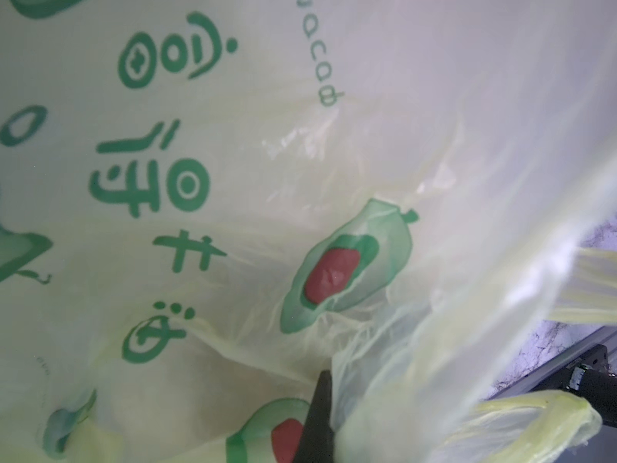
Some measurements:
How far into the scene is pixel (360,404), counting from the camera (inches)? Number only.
4.7

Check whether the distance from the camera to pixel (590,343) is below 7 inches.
no

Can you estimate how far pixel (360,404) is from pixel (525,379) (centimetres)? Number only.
39.2

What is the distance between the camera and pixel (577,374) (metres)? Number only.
0.365

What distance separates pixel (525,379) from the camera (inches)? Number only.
13.7

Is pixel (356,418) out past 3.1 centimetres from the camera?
yes

